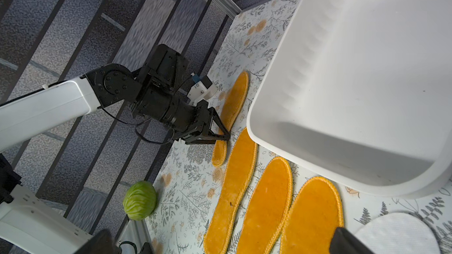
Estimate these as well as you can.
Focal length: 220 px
In which direction and by how much should the end effector translate sideways to align with the orange insole located at column 266, row 214?
A. 68 millimetres to the right
B. 68 millimetres to the left
A. 68 millimetres to the right
how far is the orange insole located at column 266, row 214 in front of gripper along the direction its pointing
A. 376 millimetres
B. 172 millimetres
B. 172 millimetres
